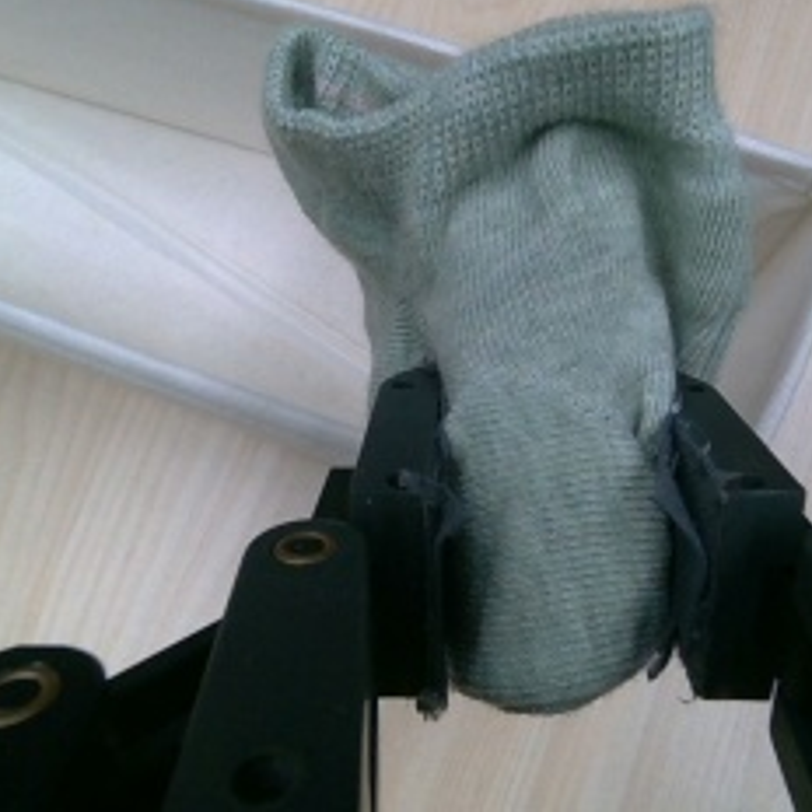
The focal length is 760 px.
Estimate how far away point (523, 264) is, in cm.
9.6
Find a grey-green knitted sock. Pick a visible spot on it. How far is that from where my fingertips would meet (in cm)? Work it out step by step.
Where the fingertips would meet: at (541, 442), depth ~ 11.4 cm
Grey-green knitted sock: at (558, 323), depth ~ 9.4 cm
Ahead = object depth - fingertip depth = 9.4 - 11.4 = -2.0 cm
Right of the fingertips ~ 0.1 cm
Down from the fingertips ~ -1.6 cm
Total distance = sqrt(ahead**2 + right**2 + down**2) = sqrt((-2.0)**2 + 0.1**2 + (-1.6)**2) = 2.6 cm
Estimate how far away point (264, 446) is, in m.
0.280
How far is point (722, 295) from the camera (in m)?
0.106
